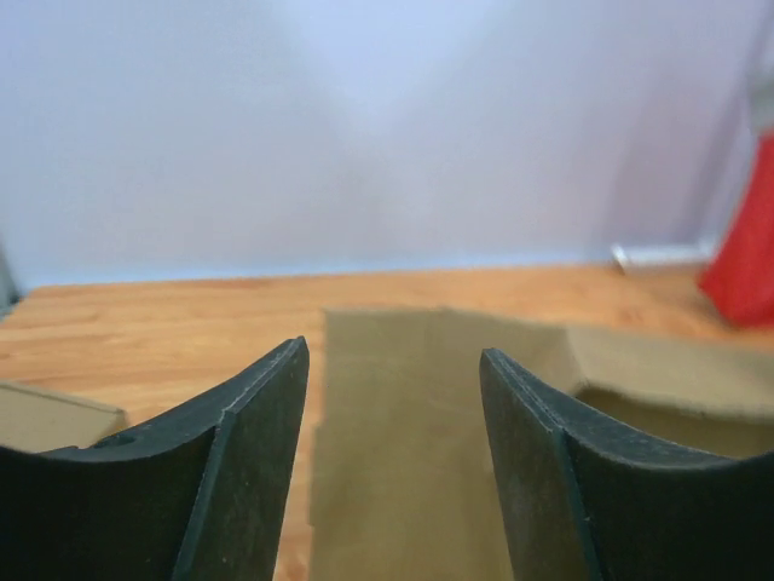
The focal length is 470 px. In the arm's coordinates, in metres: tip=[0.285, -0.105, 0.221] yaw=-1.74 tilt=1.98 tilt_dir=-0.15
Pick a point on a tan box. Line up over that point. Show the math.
Tan box: pixel (41, 420)
Spot straight below the gripper: below the image
Offset right in the image ~ -0.228 m
Offset up in the image ~ 0.113 m
Image right, in the arm's axes = (cos(yaw), sin(yaw)) = (cos(-1.74), sin(-1.74)) = (-0.168, -0.986)
Image up, in the arm's axes = (-sin(yaw), cos(yaw)) = (0.986, -0.168)
Move = offset right * image right + offset up * image up = -0.228 * (-0.168, -0.986) + 0.113 * (0.986, -0.168) = (0.150, 0.206) m
Target = tip + move = (0.285, -0.105) + (0.150, 0.206) = (0.435, 0.101) m
Length of the move = sqrt(0.150**2 + 0.206**2) = 0.255 m
Already lined up (within 0.02 m)? 0.255 >= 0.02, so no
